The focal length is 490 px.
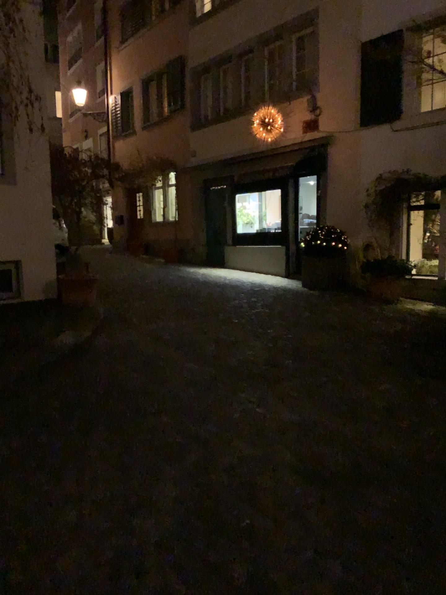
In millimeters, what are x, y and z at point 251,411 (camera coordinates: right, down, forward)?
(203, 848, 3480)

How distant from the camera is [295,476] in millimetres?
2594

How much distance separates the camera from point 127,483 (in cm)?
253

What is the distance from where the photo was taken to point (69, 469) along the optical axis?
2.65 metres

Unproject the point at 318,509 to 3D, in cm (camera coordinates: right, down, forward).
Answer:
(45, 101, 230)

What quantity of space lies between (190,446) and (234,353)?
6.70ft

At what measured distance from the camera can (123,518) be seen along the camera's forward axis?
2223mm

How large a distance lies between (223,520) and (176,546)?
0.27 meters

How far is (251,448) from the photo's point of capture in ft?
9.55

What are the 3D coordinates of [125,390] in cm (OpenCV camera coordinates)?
(-76, 78, 389)

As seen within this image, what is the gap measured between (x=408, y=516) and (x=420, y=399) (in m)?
1.59

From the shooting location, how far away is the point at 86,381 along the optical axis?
13.4 feet

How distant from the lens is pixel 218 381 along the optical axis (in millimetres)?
4121

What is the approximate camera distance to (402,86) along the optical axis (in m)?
4.52

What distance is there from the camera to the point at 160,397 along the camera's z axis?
148 inches

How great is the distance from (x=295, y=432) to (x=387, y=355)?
2.03 metres

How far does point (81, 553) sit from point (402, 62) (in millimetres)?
4397
